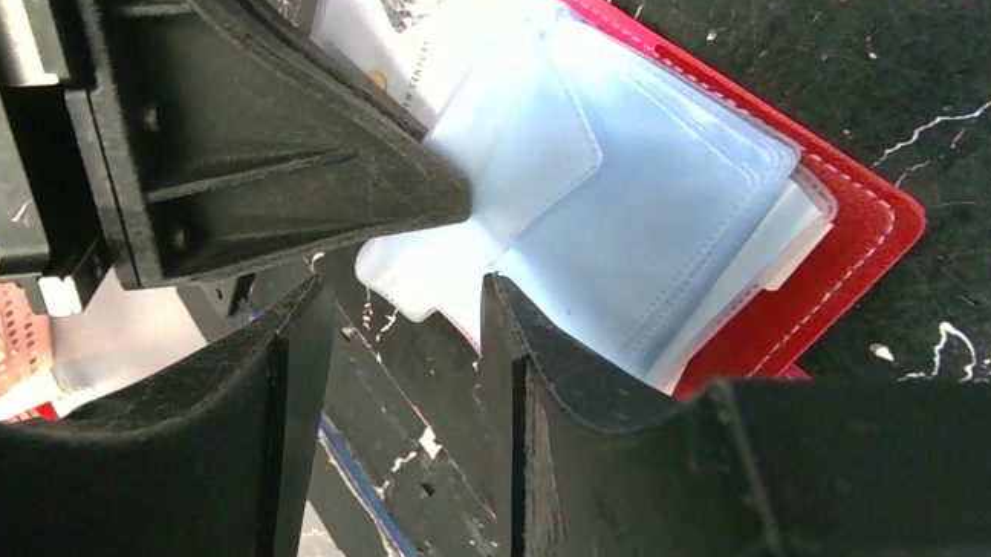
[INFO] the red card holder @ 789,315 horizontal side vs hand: right
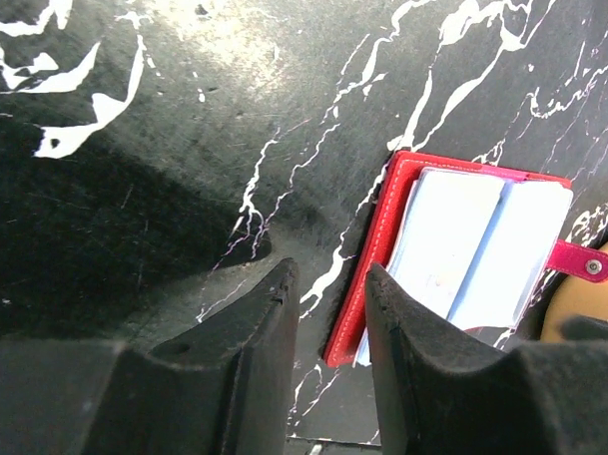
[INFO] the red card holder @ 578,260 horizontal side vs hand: right
